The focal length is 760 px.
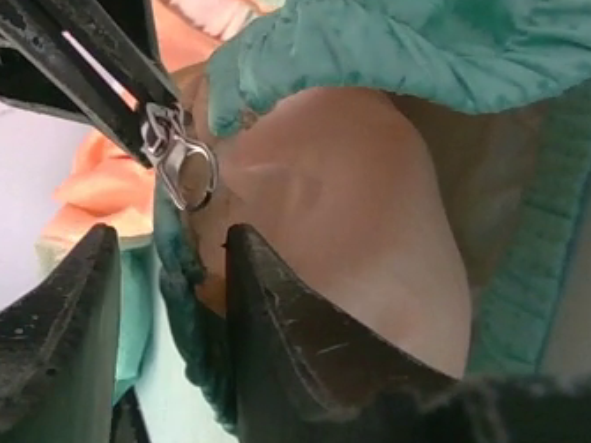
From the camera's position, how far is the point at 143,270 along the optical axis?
23.00 inches

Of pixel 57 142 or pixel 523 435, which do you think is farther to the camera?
pixel 57 142

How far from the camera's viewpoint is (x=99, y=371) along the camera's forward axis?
0.11 metres

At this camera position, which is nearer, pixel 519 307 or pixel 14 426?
pixel 14 426

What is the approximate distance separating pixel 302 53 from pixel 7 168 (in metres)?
0.83

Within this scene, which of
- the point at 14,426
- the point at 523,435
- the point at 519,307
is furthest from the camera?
the point at 519,307

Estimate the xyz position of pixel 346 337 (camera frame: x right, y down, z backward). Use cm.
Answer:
(0.5, 1.3, -9.0)

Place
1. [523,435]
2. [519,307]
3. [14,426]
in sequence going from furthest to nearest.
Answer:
[519,307] > [14,426] > [523,435]

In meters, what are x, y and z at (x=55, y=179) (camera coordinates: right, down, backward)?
(-0.309, -0.053, -0.944)

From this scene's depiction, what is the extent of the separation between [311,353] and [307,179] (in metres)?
0.10

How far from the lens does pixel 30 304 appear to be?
0.10 meters

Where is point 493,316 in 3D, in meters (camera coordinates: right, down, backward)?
(0.056, 0.027, -0.237)

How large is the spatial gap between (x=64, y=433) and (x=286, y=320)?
3.0 cm

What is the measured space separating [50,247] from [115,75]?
0.52 metres

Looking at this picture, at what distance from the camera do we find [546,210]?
8.84 inches

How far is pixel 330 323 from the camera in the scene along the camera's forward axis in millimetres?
95

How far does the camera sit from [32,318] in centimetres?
9.2

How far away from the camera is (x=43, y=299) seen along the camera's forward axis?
0.10 meters

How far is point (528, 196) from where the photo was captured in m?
0.23

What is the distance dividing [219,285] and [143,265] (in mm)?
458

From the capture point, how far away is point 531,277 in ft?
0.74

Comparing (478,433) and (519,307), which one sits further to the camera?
(519,307)
